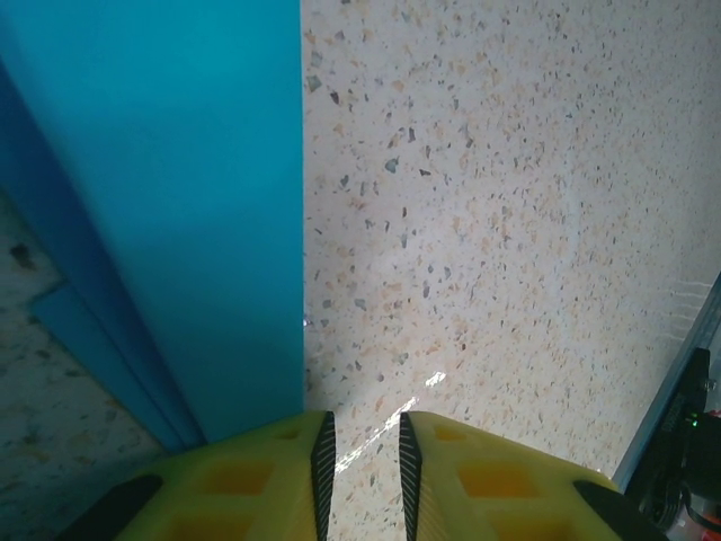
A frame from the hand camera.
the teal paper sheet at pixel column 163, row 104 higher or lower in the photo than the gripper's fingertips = higher
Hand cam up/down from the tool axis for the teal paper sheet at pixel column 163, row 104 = up
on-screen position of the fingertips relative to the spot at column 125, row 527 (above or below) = above
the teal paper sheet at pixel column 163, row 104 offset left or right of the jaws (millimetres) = 30 left
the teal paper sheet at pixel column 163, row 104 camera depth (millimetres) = 64
